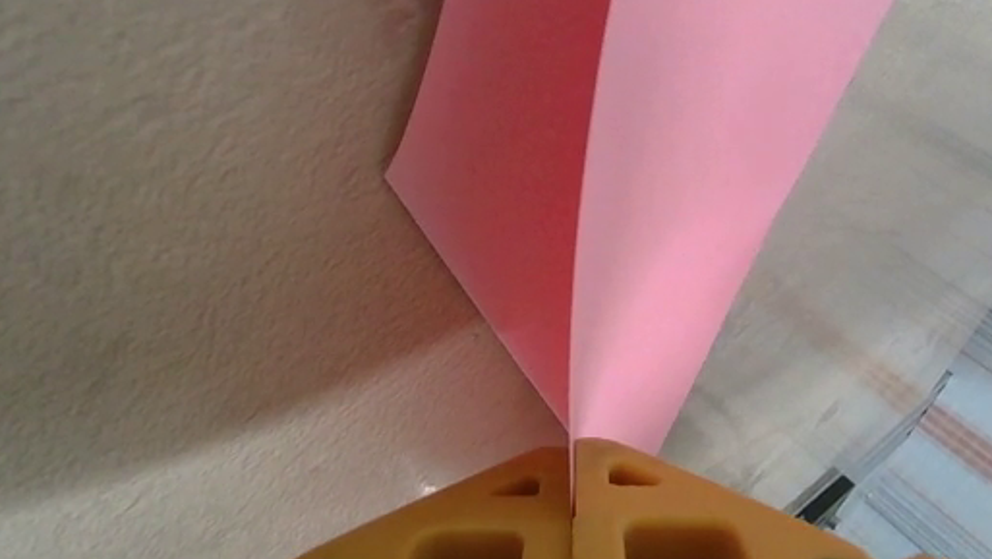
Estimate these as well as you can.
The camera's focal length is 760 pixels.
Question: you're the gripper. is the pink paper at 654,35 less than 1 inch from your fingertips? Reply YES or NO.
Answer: NO

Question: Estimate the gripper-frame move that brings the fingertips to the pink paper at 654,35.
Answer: right by 10 mm, up by 50 mm, forward by 22 mm

